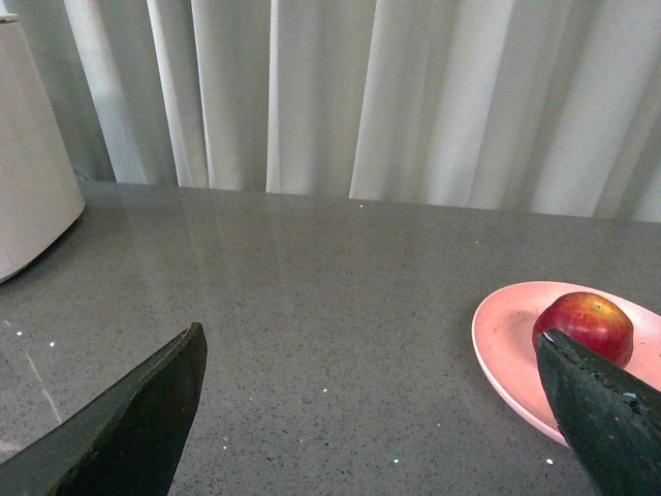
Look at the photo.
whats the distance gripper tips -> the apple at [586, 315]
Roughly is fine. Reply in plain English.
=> The gap between the jaw tips and the apple at [586, 315] is about 35 centimeters.
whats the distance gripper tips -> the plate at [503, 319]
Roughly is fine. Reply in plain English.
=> The gap between the jaw tips and the plate at [503, 319] is about 41 centimeters.
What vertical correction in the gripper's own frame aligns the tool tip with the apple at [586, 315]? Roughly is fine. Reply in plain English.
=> The up/down move of the end effector in its own frame that lines it up with the apple at [586, 315] is 16 centimeters down.
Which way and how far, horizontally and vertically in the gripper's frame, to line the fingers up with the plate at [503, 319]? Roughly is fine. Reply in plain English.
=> The sideways and vertical offset from the gripper's axis to the plate at [503, 319] is 19 centimeters right and 22 centimeters down.
